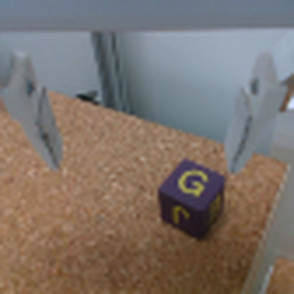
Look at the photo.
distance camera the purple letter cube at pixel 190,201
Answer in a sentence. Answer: I'd say 23.7 centimeters.
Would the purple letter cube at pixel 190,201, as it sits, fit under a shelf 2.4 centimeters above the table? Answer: no
